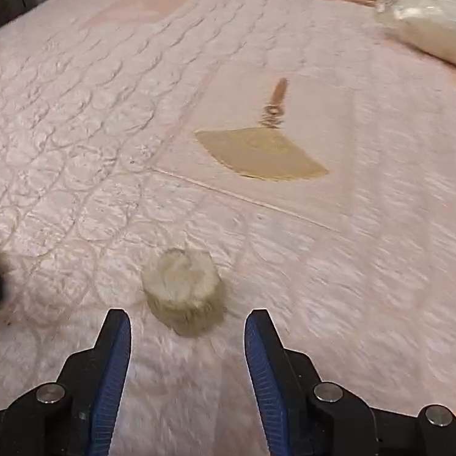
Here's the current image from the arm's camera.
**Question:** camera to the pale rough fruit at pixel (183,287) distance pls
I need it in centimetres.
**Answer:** 13.2 centimetres

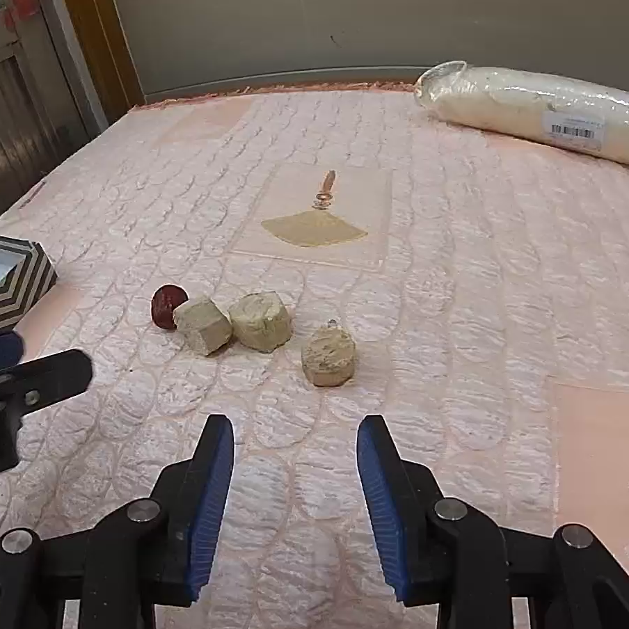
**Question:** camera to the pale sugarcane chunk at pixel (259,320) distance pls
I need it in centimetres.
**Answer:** 21.2 centimetres

